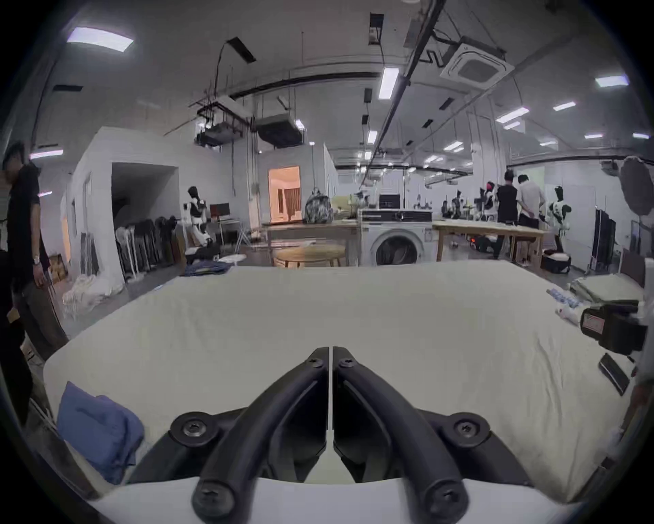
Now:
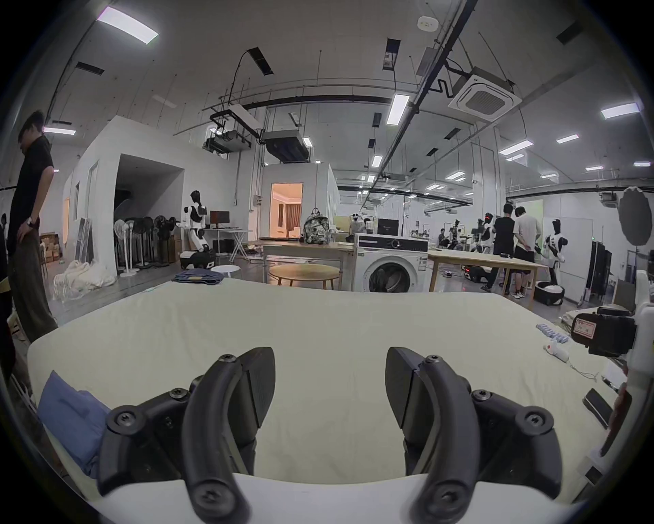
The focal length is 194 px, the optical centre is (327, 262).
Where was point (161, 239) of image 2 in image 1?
[164, 239]
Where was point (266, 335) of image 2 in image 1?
[279, 319]
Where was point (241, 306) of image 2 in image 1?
[251, 290]
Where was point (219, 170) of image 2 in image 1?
[213, 163]
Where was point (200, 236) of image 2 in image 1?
[203, 231]
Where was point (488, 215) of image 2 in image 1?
[490, 184]
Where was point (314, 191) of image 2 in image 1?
[312, 173]
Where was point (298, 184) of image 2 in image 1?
[295, 168]
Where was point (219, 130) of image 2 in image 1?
[208, 124]
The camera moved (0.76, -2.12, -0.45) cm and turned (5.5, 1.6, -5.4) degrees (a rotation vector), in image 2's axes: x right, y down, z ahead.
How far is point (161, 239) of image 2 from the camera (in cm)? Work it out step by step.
Same point in image 1: (164, 239)
Lens distortion: too large to triangulate
Depth by eye ~ 335.4 cm
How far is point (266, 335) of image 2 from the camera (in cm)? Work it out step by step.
Same point in image 1: (279, 319)
Lens distortion: small
Without the rotation = (279, 319) rotated by (-5.5, -1.6, 5.4) degrees = (265, 335)
Disparity in x = 265 - 266 = -1 px, too small to triangulate
Depth by eye ~ 52.9 cm
